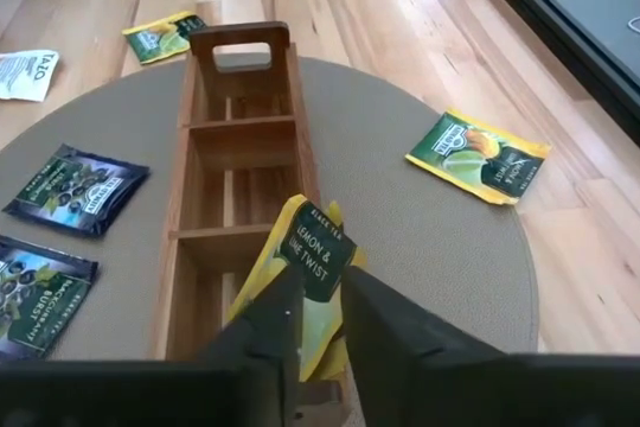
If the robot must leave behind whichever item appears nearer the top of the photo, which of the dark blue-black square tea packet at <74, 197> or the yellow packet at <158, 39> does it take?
The dark blue-black square tea packet
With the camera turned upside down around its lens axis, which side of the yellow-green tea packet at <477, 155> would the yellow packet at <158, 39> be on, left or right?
Right
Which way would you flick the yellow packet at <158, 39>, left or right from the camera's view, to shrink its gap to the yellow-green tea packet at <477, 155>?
Right
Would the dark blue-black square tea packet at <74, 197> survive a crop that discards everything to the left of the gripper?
No
